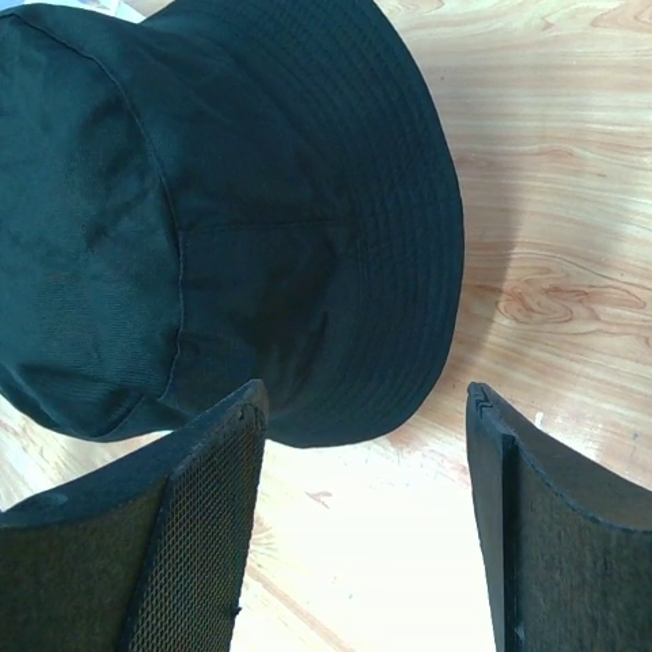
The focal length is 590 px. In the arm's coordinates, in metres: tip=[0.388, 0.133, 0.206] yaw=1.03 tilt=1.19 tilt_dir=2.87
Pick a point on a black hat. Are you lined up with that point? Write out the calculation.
Black hat: at (182, 173)
Spot straight below the gripper: (582, 435)
Offset right in the picture ~ -0.062 m
Offset up in the picture ~ 0.074 m
Picture right, in the arm's axes = (cos(yaw), sin(yaw)) = (cos(1.03), sin(1.03)) = (0.515, 0.857)
Picture up, in the arm's axes = (-sin(yaw), cos(yaw)) = (-0.857, 0.515)
Move = offset right * picture right + offset up * picture up = -0.062 * (0.515, 0.857) + 0.074 * (-0.857, 0.515) = (-0.095, -0.015) m
Goal = tip + move = (0.388, 0.133) + (-0.095, -0.015) = (0.293, 0.118) m
Distance to move = sqrt((-0.095)**2 + (-0.015)**2) = 0.096 m
Lined up (within 0.02 m)? 0.096 >= 0.02, so no
